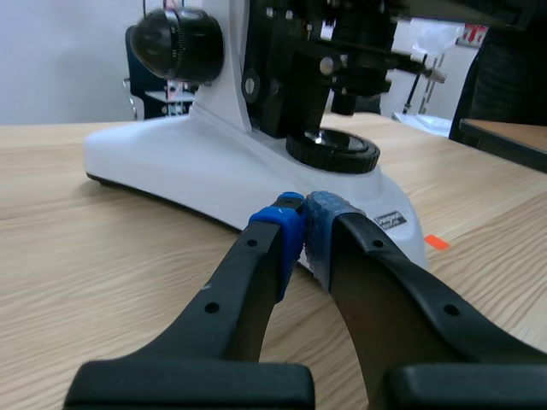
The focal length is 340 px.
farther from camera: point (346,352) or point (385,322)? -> point (346,352)
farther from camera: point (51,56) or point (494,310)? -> point (51,56)
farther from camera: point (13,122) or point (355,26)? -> point (13,122)
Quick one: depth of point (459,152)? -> 0.609 metres
